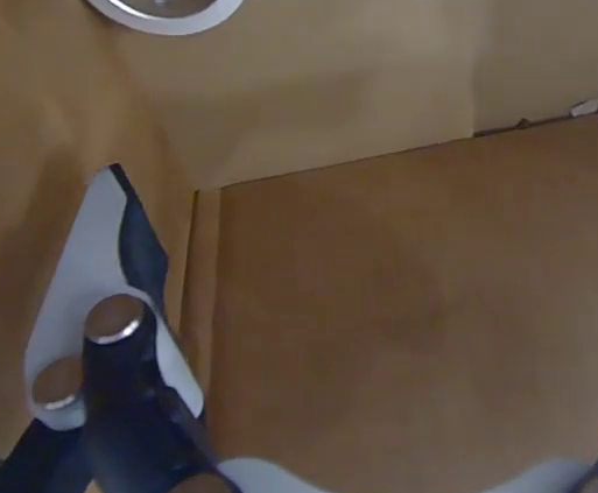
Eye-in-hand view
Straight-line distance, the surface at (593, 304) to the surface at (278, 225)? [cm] Best guess: 11.6 cm.
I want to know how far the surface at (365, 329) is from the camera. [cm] Close to 19.1 cm.
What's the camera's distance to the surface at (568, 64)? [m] That's 0.196 m.
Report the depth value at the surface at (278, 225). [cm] It's about 22.4 cm away.
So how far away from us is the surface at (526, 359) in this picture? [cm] Estimated at 17.0 cm.
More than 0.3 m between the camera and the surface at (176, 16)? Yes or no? no
